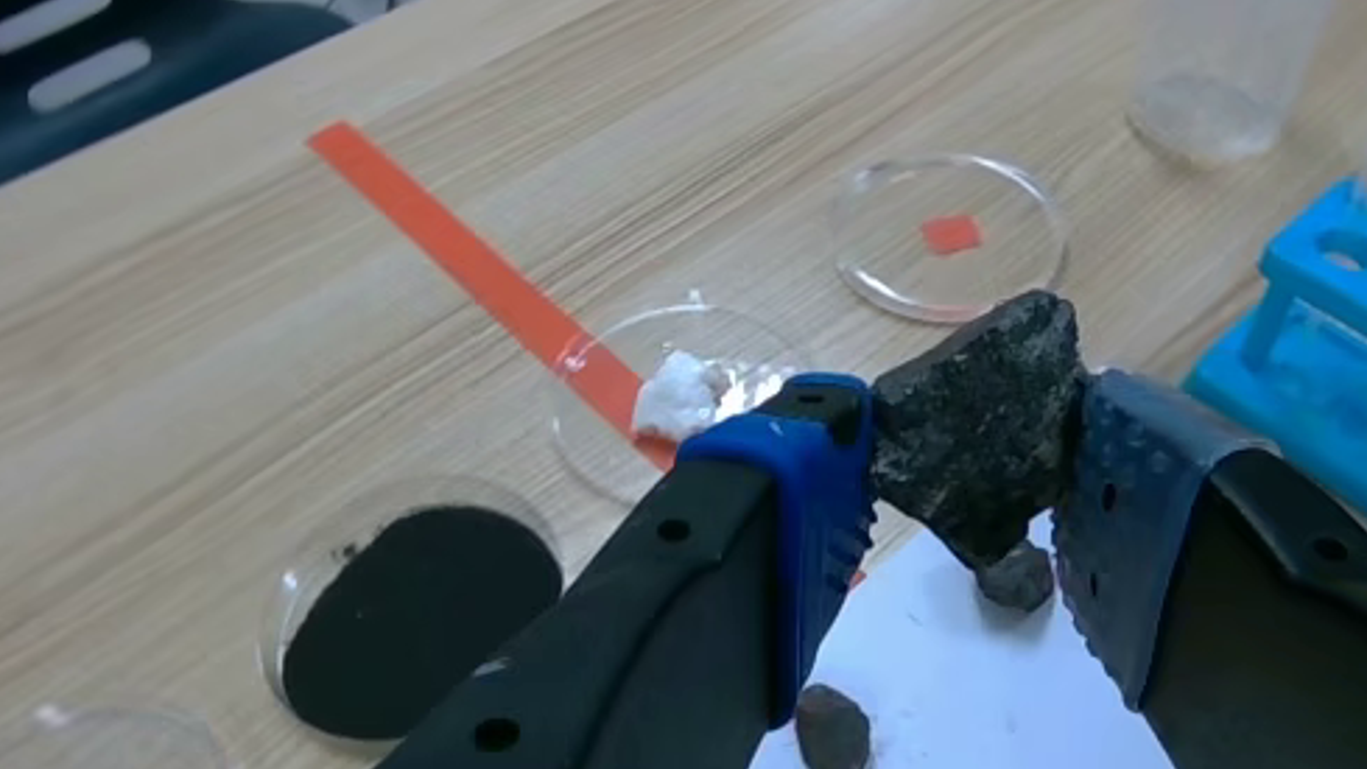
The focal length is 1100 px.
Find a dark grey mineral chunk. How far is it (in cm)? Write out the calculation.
Location: (979, 415)
Opposite edges: (888, 499), (1084, 380)
Size in pixels = sqrt((1084 - 888)**2 + (499 - 380)**2) = 229 px
Physical size ~ 2.7 cm
Depth = focal length * physical size / size in pixels = 1100 * 2.7 / 229 = 13.0 cm
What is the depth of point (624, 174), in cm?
45.9
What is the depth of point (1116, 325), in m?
0.406
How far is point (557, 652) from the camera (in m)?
0.083
